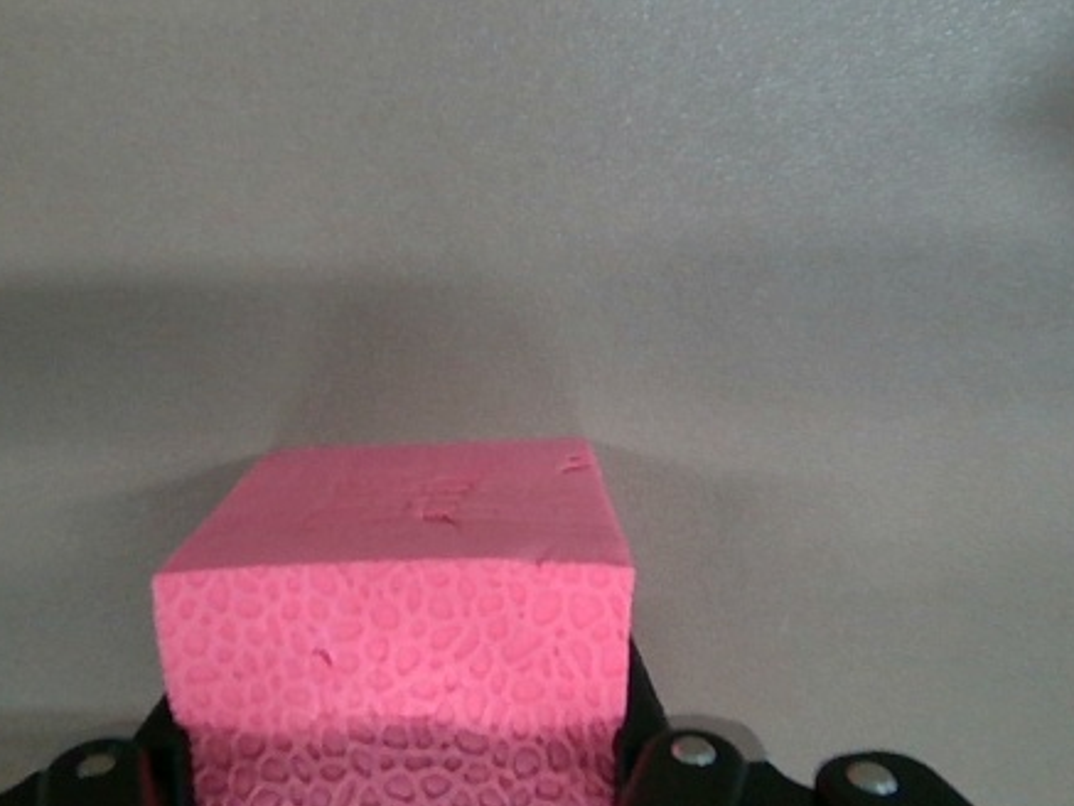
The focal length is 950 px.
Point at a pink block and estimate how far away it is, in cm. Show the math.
Pixel: (391, 625)
Endpoints: (165, 670), (625, 670)
Size in the image = 625 - 165 = 460 px
True size ≈ 5.9 cm
Distance = focal length * true size / size in the image = 950 * 5.9 / 460 = 12.2 cm
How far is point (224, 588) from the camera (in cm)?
11.9
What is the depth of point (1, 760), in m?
0.19
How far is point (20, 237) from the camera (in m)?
0.17
